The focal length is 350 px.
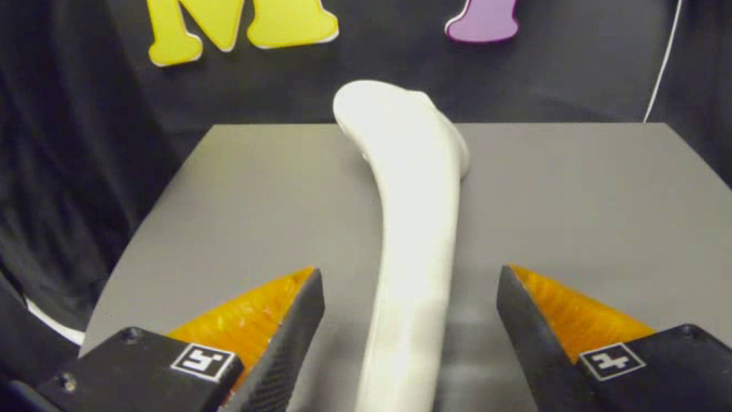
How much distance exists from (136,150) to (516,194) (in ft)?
0.986

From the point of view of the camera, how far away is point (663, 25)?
0.390 meters

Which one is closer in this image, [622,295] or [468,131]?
[622,295]

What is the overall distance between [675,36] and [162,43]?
100.5cm

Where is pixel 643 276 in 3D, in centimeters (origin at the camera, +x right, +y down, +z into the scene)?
(16.8, 6.3, 16.7)

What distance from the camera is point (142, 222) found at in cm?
25.2

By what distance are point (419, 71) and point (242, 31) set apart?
324 mm

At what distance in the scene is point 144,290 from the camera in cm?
20.1

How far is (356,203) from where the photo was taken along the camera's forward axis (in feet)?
0.834

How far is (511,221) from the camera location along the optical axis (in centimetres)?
22.1

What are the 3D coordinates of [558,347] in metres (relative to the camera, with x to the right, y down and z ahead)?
(0.052, 0.051, 0.084)

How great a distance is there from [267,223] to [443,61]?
1.598ft

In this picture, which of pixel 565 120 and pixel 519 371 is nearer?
pixel 519 371

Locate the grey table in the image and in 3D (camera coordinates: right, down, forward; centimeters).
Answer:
(604, 198), at (17.9, 0.3, 22.4)

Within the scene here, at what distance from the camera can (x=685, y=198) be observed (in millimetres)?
205

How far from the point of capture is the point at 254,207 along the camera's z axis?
260mm

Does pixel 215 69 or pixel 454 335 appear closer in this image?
pixel 454 335

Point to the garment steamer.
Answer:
(408, 264)

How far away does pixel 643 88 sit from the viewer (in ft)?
1.678
